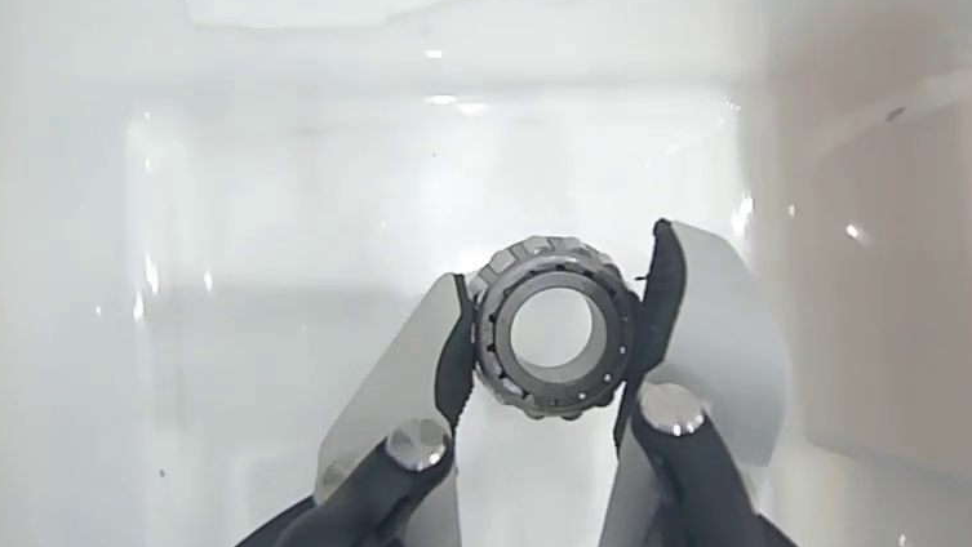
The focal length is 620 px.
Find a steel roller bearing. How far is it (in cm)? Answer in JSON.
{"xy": [536, 266], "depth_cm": 11.9}
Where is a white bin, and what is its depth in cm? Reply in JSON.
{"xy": [857, 39], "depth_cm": 13.5}
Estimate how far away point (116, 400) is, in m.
0.154
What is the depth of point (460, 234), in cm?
16.8
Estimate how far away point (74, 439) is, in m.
0.152
